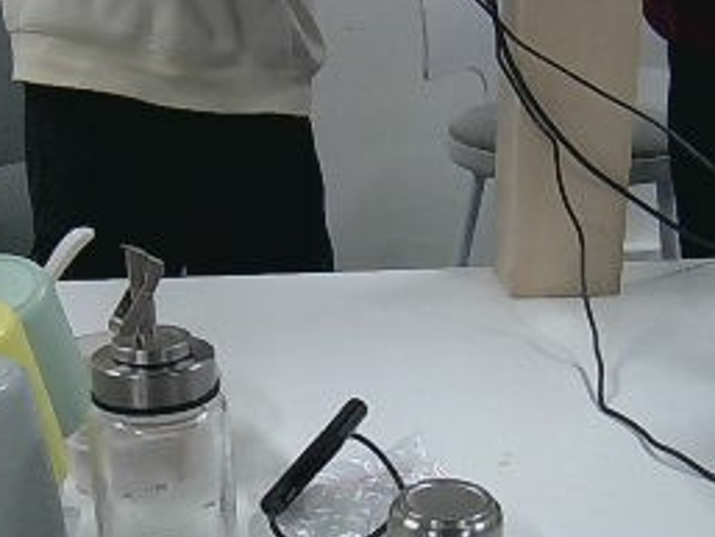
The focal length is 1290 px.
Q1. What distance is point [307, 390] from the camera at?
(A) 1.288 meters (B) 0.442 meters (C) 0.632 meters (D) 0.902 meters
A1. D

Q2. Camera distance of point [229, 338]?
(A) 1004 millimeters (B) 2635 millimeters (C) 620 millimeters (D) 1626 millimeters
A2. A

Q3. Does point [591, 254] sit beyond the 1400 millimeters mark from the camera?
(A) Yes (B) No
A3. B

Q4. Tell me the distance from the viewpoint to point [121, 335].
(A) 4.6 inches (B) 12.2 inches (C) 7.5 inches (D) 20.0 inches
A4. D

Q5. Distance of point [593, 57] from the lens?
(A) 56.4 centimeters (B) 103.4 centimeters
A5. B

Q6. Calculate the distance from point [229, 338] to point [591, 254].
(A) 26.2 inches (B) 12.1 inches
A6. B

